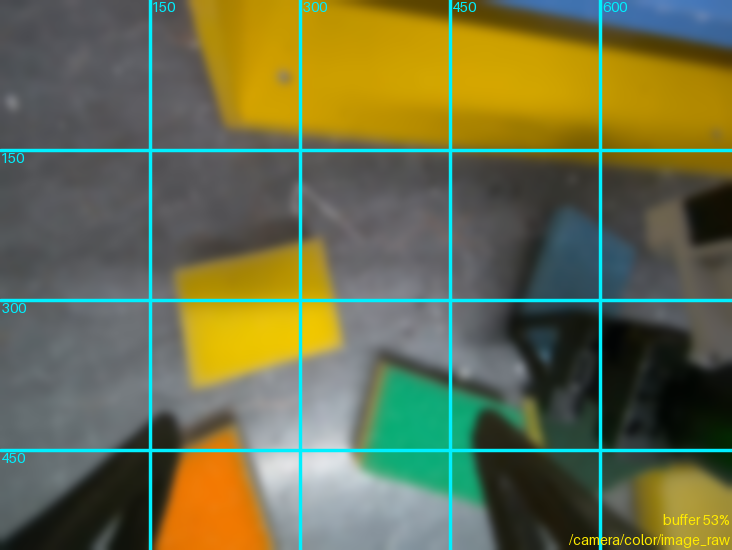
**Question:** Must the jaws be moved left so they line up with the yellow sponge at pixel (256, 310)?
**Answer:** yes

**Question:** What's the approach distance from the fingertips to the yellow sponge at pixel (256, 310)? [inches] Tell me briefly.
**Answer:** 4 inches more.

